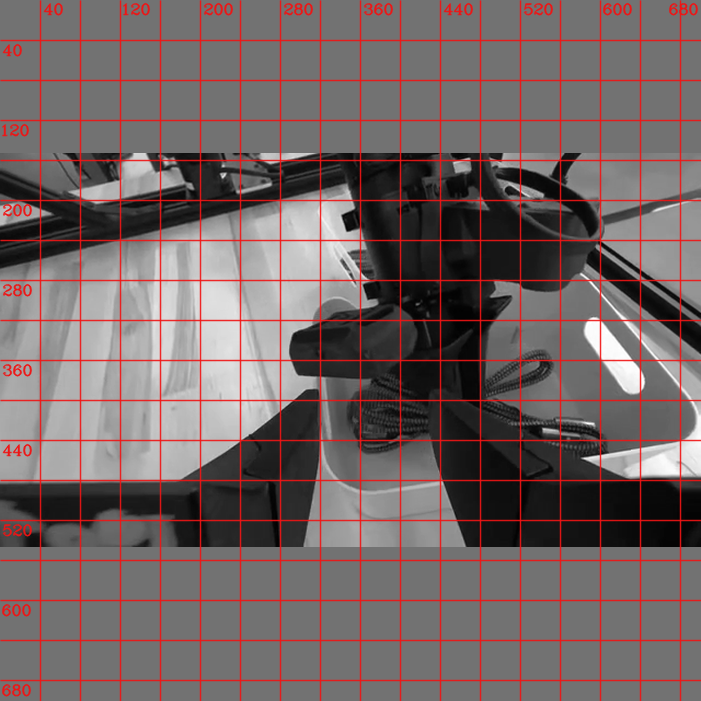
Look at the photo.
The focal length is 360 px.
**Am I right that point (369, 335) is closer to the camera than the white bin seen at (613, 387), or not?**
yes

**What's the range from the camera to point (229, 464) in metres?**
about 0.063 metres

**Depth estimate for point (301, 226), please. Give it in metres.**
about 0.451 metres

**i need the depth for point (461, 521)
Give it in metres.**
about 0.085 metres

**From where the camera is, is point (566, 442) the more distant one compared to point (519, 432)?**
yes

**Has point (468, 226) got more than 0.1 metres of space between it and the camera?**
yes

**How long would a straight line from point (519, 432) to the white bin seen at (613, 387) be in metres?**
about 0.217 metres

